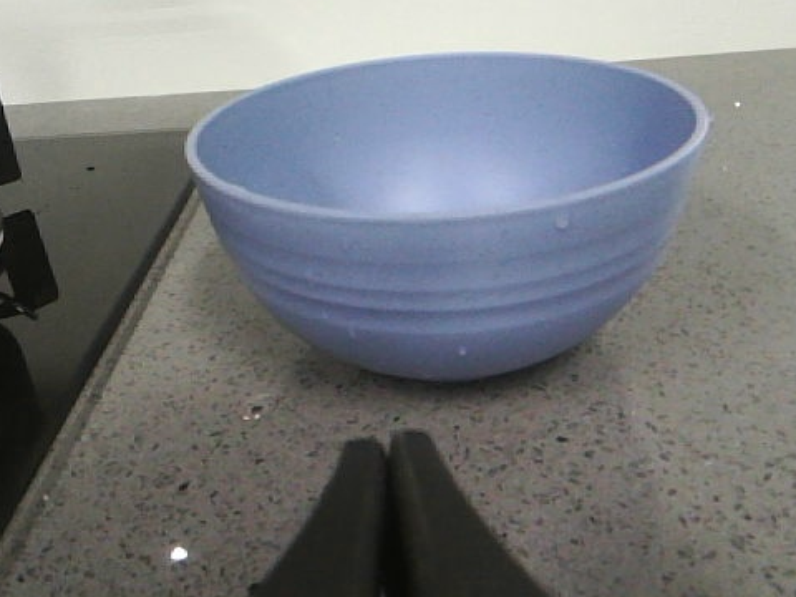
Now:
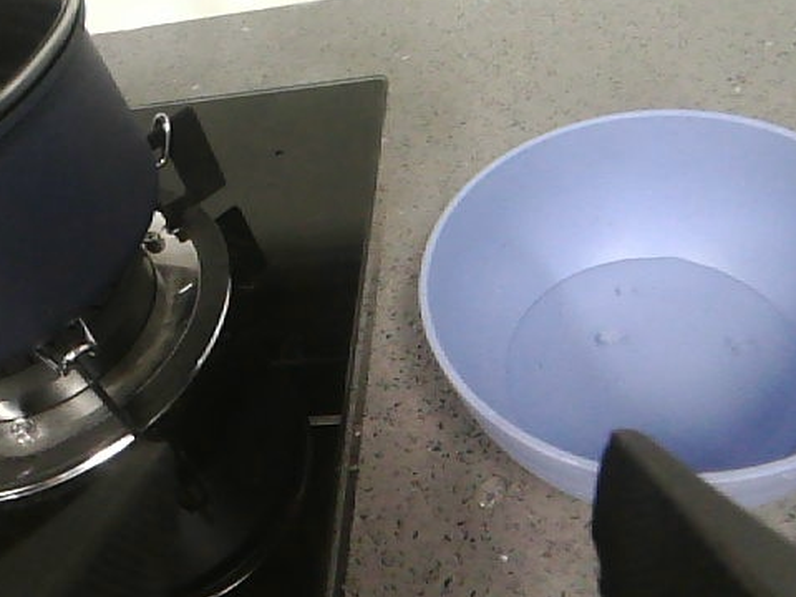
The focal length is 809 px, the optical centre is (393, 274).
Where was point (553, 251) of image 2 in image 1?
[357, 203]
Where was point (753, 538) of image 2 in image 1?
on the gripper
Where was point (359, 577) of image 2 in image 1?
[69, 488]
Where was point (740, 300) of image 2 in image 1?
hidden
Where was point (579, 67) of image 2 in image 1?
hidden
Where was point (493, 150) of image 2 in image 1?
hidden
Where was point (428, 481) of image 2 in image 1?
[185, 402]
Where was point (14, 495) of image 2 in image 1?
out of view
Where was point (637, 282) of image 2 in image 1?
hidden
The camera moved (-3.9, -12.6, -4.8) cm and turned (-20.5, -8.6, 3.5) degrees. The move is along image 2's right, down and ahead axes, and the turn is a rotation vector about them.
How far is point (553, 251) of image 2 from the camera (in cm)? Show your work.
In image 1: (357, 203)
Lens distortion: small
Corrected for the turn = (357, 203) rotated by (20.5, 8.6, -3.5) degrees = (468, -115)
Shift in y = -115 − 251 = -366 px
Pixels from centre = -115 − 274 = -389 px
Depth = (focal length × move down − pixels from centre × move ahead) / shift = (809 × (-12.6) − (-389) × (-4.8)) / (-366) = (-10193.4 − 1867.2) / (-366) = -12060.6 / (-366) = 33.0 cm
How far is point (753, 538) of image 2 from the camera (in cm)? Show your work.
In image 1: it moves with the camera, so can't triangulate
Depth ≈ 8.4 cm
